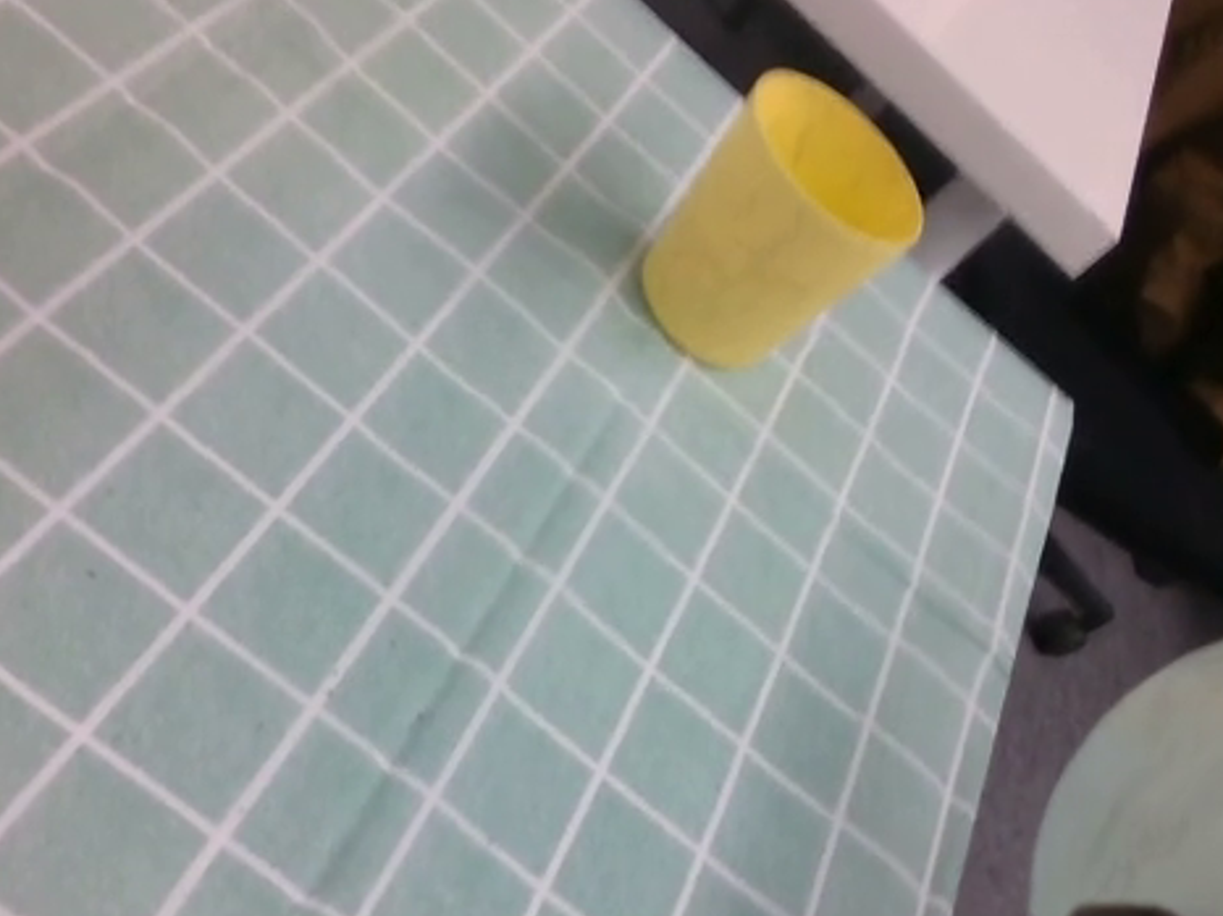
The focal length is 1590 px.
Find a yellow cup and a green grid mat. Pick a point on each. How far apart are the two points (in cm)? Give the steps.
Yellow cup: at (775, 213), depth ~ 53.3 cm
Green grid mat: at (219, 628), depth ~ 40.5 cm
Gap in the image plane ~ 20.8 cm
Depth gap = 53.3 - 40.5 = 12.8 cm
Distance = sqrt(gap in the image plane**2 + depth gap**2) = sqrt(20.8**2 + 12.8**2) = 24.4 cm
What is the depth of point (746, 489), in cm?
57.1
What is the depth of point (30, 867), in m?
0.34
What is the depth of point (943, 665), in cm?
58.8
